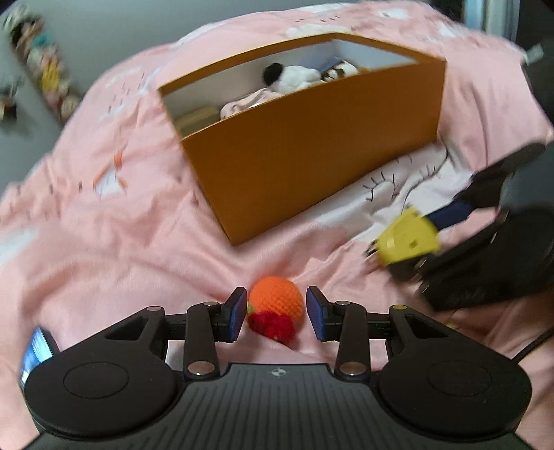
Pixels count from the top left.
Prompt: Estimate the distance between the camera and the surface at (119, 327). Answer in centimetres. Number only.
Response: 7.5

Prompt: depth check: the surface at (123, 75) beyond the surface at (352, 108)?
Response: Yes.

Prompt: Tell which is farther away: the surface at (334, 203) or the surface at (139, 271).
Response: surface at (334, 203)

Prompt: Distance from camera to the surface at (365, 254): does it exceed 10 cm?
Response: Yes.

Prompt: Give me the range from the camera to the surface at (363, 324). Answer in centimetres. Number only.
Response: 8.6

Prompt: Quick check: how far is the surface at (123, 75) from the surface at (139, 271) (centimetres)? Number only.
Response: 94.5

